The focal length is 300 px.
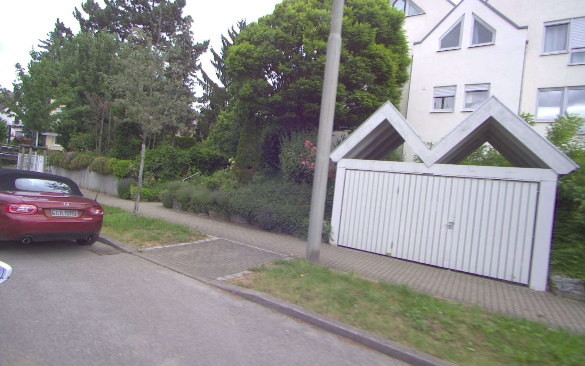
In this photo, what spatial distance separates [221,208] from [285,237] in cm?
298

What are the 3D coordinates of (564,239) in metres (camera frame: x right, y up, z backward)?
(6.51, -1.12, -7.22)

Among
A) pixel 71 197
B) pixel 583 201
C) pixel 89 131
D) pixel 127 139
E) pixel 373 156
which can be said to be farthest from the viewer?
pixel 89 131

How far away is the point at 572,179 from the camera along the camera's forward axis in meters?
8.15

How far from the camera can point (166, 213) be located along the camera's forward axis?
1076cm

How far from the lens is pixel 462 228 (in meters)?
6.78

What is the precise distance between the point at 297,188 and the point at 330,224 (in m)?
2.15

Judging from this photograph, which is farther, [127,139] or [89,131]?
[89,131]

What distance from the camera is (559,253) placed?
652 cm

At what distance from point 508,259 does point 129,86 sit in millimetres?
9438

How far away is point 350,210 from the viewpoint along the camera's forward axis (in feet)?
26.8

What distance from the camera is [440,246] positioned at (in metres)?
6.95

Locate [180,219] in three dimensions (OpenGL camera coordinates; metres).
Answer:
(-3.71, -0.89, -9.86)

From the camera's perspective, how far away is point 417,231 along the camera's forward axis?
7.27 metres

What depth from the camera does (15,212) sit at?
4.50 meters

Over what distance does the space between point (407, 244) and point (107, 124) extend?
798 inches

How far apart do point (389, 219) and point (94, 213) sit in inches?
252

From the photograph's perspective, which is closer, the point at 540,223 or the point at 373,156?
the point at 540,223

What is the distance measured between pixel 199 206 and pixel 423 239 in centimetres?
766

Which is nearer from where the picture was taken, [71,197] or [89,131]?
[71,197]

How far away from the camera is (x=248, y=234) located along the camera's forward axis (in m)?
8.67

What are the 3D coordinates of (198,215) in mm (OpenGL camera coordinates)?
(-3515, -864, -11061)

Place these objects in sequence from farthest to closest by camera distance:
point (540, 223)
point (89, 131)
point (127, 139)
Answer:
point (89, 131) → point (127, 139) → point (540, 223)
